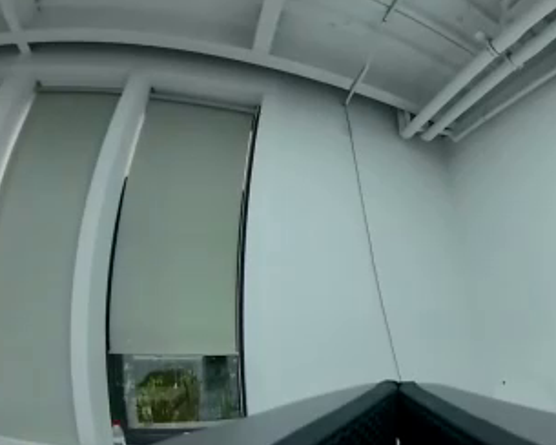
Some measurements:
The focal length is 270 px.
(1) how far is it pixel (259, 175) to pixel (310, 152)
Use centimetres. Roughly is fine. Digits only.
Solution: 37
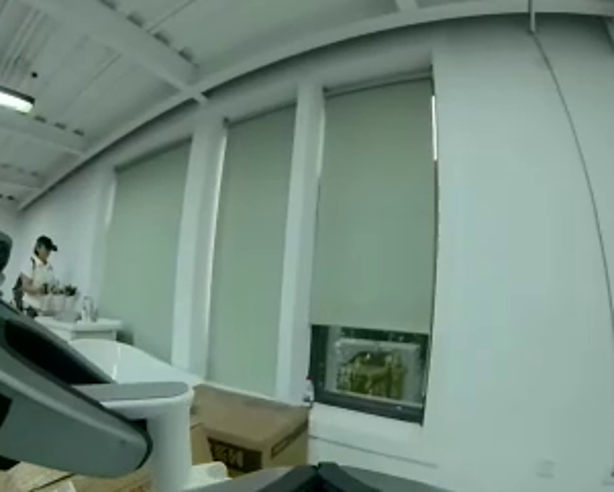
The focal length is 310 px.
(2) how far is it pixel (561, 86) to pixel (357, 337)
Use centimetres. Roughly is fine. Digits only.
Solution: 180
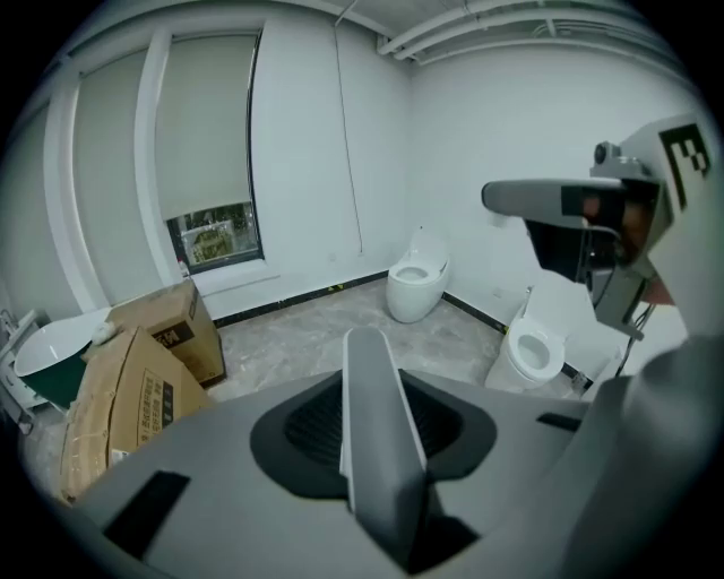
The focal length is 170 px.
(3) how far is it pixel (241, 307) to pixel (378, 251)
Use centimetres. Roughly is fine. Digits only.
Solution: 150
